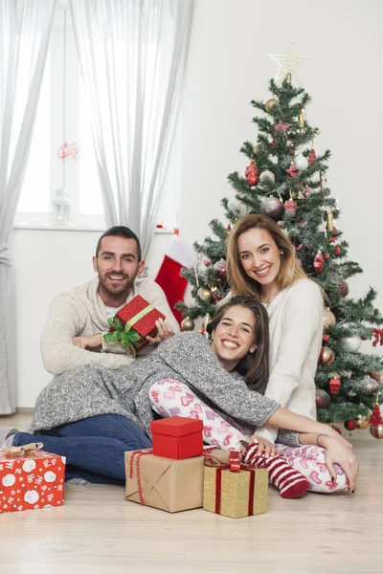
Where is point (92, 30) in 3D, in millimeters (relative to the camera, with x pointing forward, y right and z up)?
(4297, -583, 1513)

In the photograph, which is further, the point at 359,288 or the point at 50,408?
the point at 359,288

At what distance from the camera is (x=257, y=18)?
438 cm

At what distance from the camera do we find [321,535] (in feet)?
6.48

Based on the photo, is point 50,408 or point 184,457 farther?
point 50,408

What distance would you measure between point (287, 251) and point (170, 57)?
76.8 inches

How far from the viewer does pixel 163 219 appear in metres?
4.55

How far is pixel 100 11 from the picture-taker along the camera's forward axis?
430 centimetres

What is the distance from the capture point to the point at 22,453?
7.29 feet

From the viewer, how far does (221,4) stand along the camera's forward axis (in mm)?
4363

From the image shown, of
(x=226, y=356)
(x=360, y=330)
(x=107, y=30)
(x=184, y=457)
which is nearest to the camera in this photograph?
(x=184, y=457)

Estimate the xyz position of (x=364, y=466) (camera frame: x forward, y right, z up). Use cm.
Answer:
(303, 72, -74)

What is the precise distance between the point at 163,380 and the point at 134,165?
2054 millimetres

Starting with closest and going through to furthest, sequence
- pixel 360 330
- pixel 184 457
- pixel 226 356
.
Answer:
pixel 184 457 → pixel 226 356 → pixel 360 330

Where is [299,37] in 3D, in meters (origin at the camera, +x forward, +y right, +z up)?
(4.39, 0.65, 1.50)

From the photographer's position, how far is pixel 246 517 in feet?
6.99

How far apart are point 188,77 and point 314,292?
211 centimetres

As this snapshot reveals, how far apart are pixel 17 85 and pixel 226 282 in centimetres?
192

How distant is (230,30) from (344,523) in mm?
3186

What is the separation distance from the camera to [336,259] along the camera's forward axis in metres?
3.67

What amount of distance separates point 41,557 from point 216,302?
1838 mm

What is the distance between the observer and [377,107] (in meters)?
4.43

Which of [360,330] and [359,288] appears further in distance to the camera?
[359,288]
